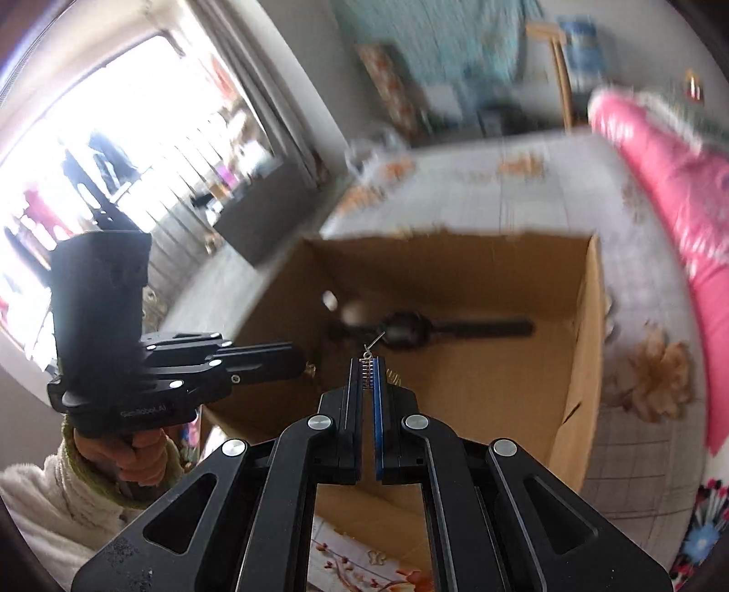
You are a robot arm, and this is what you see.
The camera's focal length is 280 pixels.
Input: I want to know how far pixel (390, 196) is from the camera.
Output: Approximately 50.0 centimetres.
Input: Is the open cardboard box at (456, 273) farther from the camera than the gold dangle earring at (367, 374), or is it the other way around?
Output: It would be the open cardboard box.
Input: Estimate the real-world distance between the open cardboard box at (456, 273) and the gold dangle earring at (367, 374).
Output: Somewhere around 18.0 centimetres.
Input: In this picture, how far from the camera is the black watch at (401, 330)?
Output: Somewhere near 29.0 centimetres.
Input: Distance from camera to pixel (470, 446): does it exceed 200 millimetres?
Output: no
